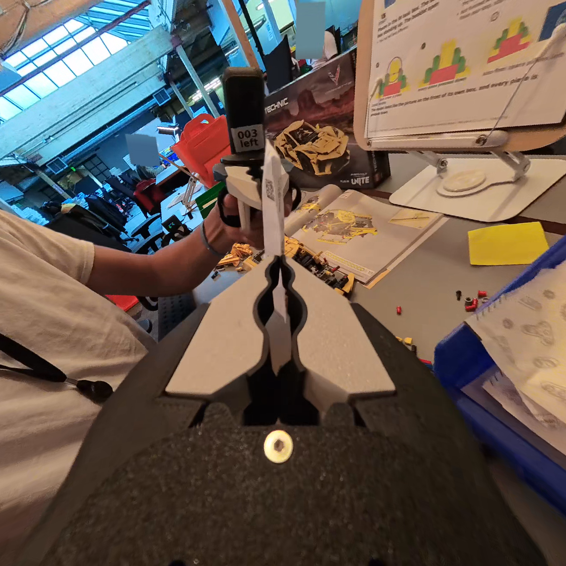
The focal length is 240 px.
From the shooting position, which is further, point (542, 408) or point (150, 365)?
point (542, 408)

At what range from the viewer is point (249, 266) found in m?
0.511

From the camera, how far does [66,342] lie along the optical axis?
13.95 inches

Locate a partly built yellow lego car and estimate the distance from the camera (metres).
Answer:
(306,254), 0.452 metres

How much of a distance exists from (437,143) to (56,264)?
0.612 meters

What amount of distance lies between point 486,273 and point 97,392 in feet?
1.838

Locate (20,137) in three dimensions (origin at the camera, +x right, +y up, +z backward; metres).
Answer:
(-5.044, 2.801, -4.562)

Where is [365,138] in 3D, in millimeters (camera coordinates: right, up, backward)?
(160, 280, -462)

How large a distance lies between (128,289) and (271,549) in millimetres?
524

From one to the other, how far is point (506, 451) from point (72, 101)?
7.426 metres

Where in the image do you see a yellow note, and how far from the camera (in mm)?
[505, 243], 324 mm

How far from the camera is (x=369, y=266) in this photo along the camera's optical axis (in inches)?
16.16

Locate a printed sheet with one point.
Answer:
(459, 76)

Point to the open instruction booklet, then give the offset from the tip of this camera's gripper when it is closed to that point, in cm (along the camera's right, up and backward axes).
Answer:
[352, 227], offset (14.8, 10.4, -35.4)

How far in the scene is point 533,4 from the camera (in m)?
0.227

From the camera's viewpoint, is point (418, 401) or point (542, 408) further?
point (542, 408)

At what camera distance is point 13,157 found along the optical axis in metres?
4.839

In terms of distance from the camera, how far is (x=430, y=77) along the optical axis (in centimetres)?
32.4

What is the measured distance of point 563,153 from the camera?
3.645 feet

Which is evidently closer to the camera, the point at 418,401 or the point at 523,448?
the point at 418,401

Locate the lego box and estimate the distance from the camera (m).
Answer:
(321, 143), 0.604 m

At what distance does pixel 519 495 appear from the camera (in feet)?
0.593

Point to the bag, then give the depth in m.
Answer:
(273, 208), 0.138 m
